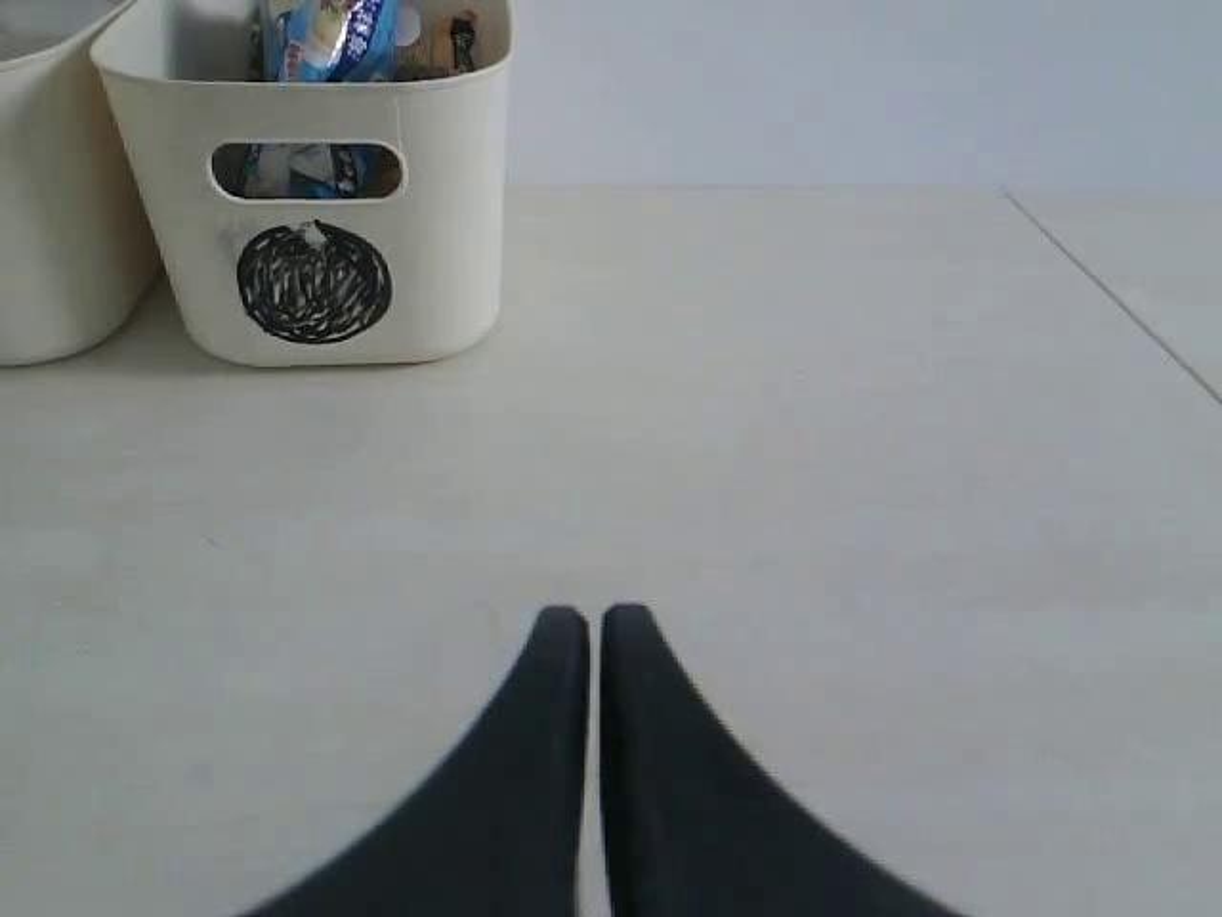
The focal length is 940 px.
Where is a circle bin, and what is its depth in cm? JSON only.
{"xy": [316, 287], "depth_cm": 43.5}
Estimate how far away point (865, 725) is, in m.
0.309
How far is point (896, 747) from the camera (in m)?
0.302
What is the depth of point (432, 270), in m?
0.440
